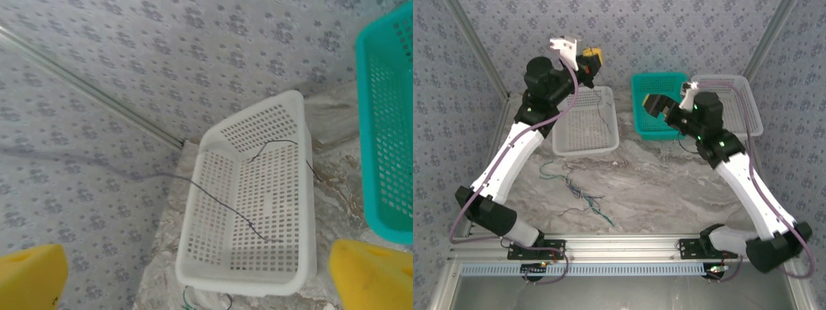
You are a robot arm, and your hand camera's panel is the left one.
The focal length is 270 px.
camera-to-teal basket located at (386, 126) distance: 37.0 cm
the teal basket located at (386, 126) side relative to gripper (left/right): Right
